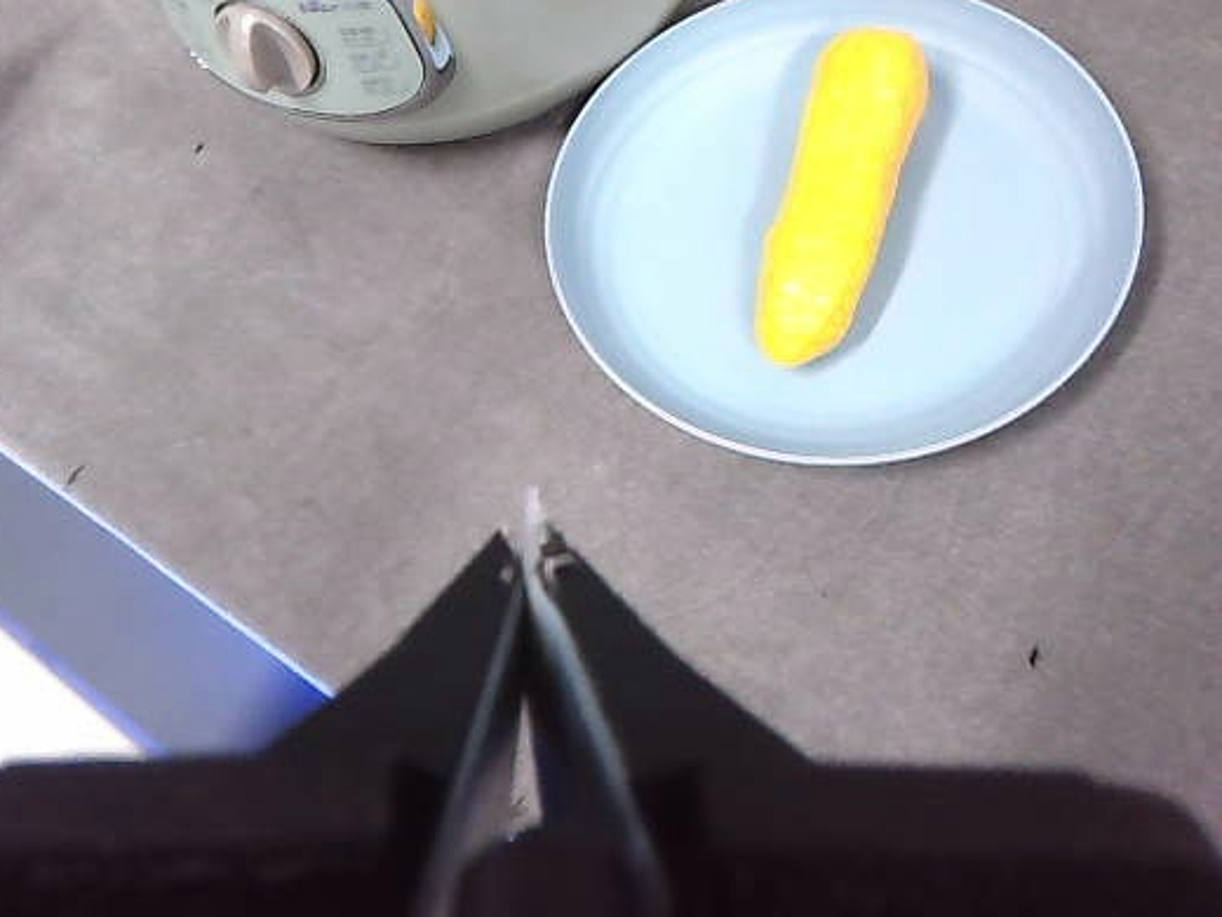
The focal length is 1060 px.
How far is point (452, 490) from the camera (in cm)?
37.9
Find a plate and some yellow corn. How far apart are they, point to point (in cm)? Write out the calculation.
Plate: pixel (997, 288), depth: about 36.2 cm
Yellow corn: pixel (868, 99), depth: about 36.4 cm
Gap in the image plane: about 7.8 cm
Depth gap = 36.4 - 36.2 = 0.2 cm
Distance = sqrt(gap in the image plane^2 + depth gap^2) = sqrt(7.8^2 + 0.2^2) = 7.8 cm
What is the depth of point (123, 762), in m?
0.057
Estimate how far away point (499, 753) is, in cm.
10.8
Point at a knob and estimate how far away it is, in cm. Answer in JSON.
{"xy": [266, 48], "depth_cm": 37.3}
